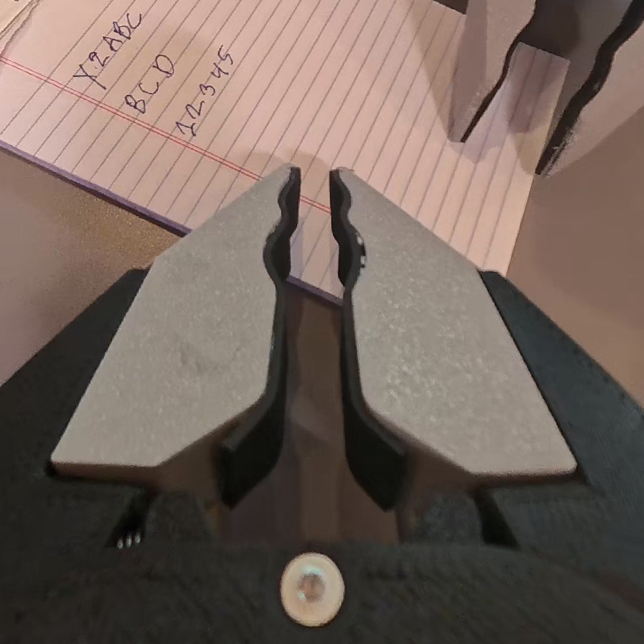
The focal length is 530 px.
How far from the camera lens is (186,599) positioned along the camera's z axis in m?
0.055

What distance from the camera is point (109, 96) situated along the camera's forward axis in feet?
0.539

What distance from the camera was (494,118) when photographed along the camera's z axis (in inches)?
7.25

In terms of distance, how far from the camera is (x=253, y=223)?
0.106m

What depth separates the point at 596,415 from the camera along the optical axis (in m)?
0.074

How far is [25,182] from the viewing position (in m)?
0.157

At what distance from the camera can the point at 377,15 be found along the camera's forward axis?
185mm

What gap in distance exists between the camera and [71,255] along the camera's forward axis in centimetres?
15.5

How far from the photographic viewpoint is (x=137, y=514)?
2.61 inches
